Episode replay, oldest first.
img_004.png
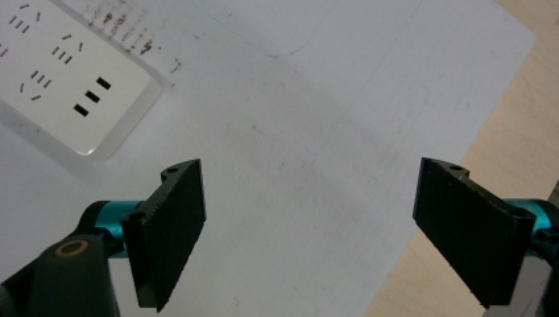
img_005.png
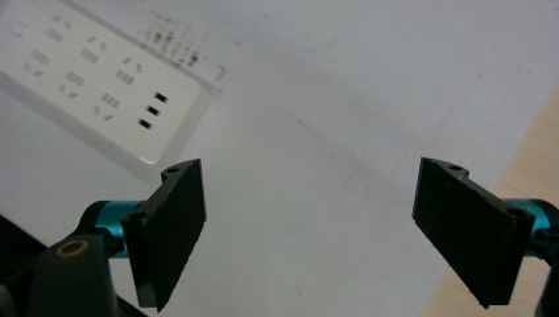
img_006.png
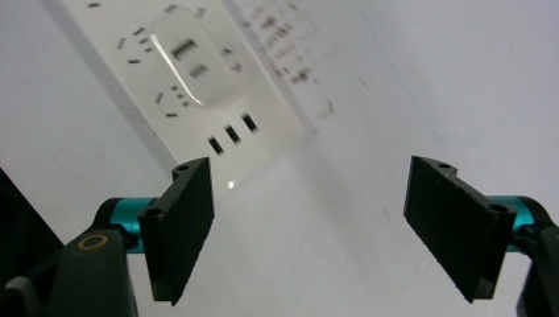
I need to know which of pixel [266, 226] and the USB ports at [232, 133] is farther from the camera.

pixel [266, 226]

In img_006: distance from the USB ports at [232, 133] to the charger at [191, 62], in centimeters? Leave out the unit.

5.3

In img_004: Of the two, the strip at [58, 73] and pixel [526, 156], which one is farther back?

pixel [526, 156]

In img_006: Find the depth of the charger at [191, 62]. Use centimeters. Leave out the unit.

18.5

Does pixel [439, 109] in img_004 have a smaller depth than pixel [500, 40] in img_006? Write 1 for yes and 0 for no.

0

